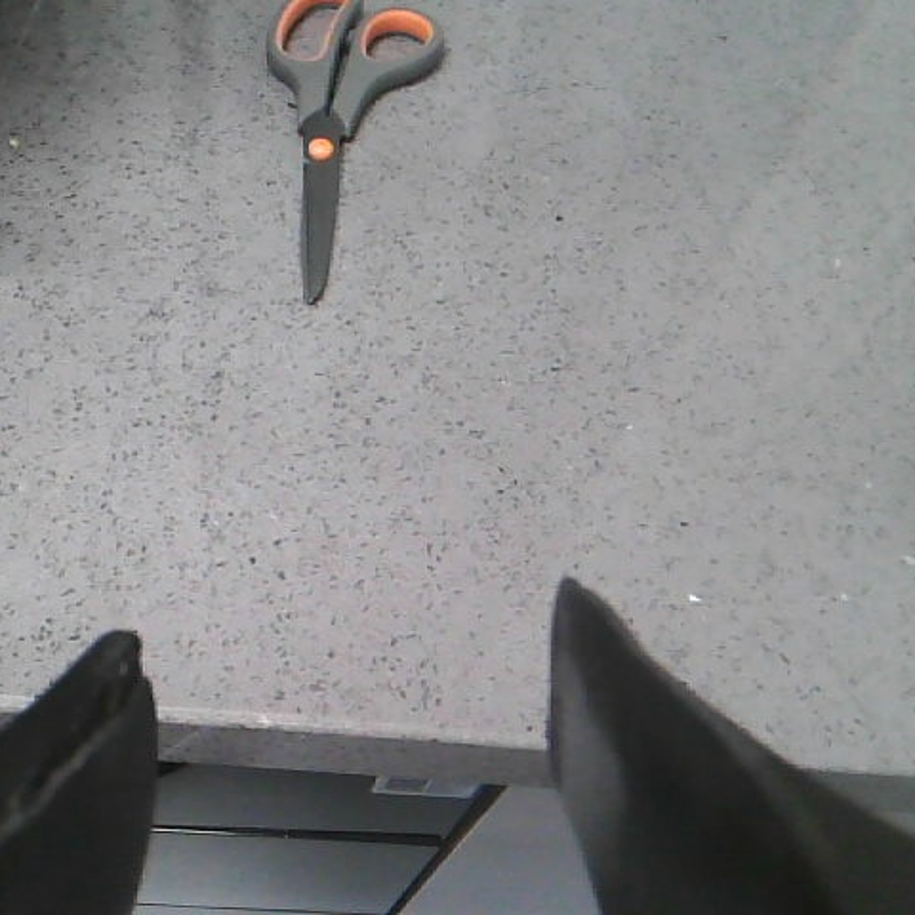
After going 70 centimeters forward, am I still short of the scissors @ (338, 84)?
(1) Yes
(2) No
2
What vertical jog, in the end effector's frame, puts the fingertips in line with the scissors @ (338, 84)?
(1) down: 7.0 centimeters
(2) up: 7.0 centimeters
2
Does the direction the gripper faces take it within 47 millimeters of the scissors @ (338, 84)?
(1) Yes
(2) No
2
